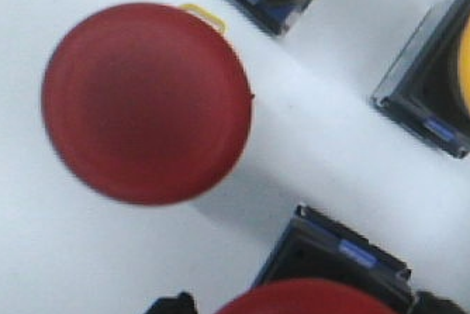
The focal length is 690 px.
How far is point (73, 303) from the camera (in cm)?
20.5
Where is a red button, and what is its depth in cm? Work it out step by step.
Position in the image: (147, 92)
Endpoints: (42, 103), (249, 103)
Apparent size = 249 − 42 = 207 px
Actual size ≈ 3.8 cm
Distance from the camera = focal length × actual size / apparent size = 690 × 3.8 / 207 = 12.7 cm
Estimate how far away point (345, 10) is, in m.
0.21
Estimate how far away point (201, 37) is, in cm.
12.8
